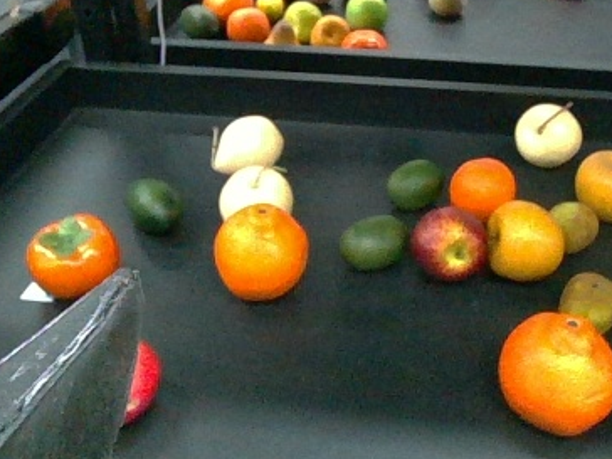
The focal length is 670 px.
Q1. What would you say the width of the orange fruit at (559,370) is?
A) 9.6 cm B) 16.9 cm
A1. A) 9.6 cm

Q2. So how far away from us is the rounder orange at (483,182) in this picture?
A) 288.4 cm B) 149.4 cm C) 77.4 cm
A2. C) 77.4 cm

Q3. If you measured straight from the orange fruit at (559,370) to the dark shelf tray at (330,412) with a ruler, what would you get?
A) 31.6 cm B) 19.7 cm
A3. B) 19.7 cm

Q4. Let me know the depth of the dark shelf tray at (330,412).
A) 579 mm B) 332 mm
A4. A) 579 mm

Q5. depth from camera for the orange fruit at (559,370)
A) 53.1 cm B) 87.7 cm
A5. A) 53.1 cm

